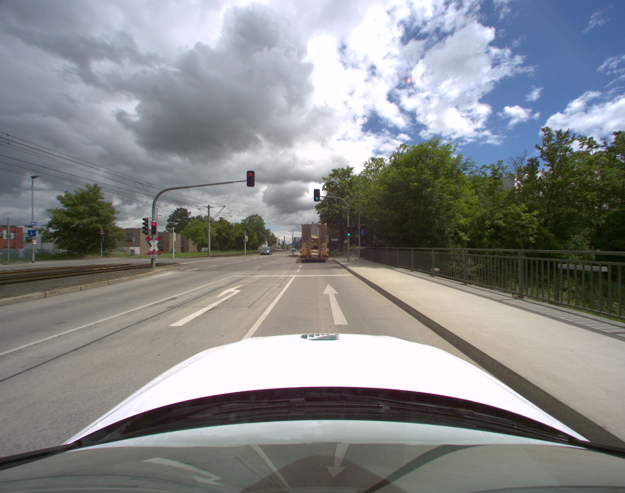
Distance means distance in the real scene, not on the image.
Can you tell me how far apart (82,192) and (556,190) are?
5053cm

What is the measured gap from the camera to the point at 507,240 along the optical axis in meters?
18.3

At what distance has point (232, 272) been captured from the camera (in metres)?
14.0

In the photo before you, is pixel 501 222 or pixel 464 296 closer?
pixel 464 296

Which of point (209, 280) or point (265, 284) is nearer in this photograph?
point (265, 284)

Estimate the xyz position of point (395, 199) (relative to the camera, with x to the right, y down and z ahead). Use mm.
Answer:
(5311, -3023, 15782)

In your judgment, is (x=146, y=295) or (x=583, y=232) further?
(x=583, y=232)

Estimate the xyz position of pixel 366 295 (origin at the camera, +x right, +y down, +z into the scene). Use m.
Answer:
(1.55, 1.53, 7.22)

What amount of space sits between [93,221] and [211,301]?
108 ft

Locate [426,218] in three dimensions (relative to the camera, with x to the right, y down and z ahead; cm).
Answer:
(748, -182, 1590)

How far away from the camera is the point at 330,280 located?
10.4 meters

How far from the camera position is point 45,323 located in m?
4.91

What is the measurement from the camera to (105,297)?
740cm

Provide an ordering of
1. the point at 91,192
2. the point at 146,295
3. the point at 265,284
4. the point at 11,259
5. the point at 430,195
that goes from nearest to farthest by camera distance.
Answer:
the point at 146,295 → the point at 265,284 → the point at 430,195 → the point at 11,259 → the point at 91,192

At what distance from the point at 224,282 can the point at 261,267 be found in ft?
24.8

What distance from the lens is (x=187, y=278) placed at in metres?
11.5

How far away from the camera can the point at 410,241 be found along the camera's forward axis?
1792cm

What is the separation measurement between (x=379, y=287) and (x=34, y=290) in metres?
11.4

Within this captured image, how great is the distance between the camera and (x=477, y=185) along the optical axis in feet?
77.5

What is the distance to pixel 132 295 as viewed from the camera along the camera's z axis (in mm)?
7624

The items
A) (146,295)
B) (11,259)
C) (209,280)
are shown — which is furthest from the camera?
(11,259)

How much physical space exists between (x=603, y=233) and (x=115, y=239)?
51726mm

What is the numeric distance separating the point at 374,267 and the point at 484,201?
16959mm
